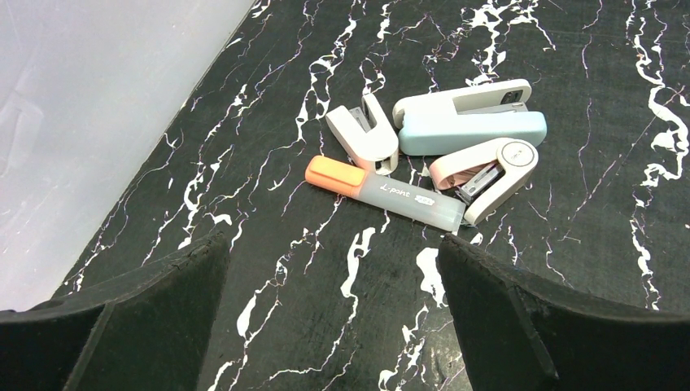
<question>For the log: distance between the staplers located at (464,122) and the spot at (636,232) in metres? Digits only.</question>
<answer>0.133</answer>
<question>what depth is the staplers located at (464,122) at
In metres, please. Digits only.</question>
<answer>0.250</answer>
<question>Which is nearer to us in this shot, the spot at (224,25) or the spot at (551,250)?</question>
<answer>spot at (551,250)</answer>
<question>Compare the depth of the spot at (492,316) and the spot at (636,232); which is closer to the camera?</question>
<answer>spot at (492,316)</answer>
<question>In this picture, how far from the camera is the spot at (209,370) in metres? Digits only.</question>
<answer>0.221</answer>
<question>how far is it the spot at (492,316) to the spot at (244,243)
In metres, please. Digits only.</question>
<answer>0.194</answer>
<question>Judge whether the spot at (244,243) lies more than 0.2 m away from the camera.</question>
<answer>yes</answer>
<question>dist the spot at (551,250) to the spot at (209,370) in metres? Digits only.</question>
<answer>0.235</answer>
